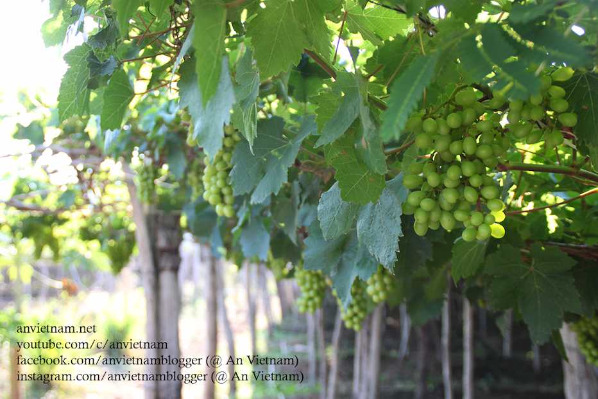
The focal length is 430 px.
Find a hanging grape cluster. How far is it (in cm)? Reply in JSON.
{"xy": [477, 156], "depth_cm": 47.6}
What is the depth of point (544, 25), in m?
0.36
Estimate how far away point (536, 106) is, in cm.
45.5
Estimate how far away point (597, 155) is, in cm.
49.1
